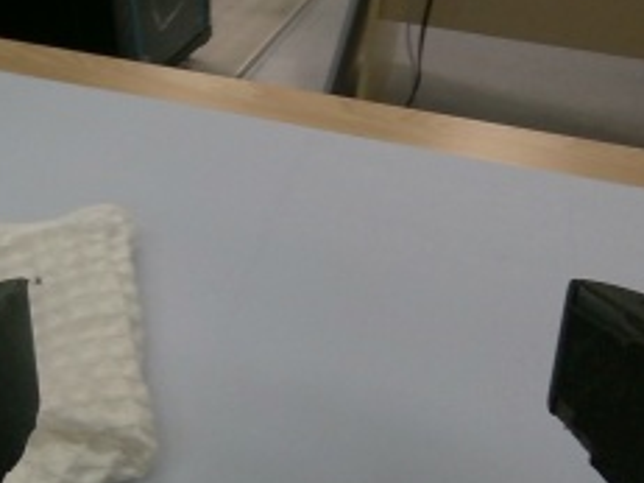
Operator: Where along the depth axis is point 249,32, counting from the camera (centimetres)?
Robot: 229.9 centimetres
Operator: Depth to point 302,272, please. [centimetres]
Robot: 31.1 centimetres
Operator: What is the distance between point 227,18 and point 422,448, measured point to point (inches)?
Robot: 94.6 inches
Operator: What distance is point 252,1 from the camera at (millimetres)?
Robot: 2556 millimetres
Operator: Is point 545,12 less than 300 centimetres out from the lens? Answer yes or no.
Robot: yes
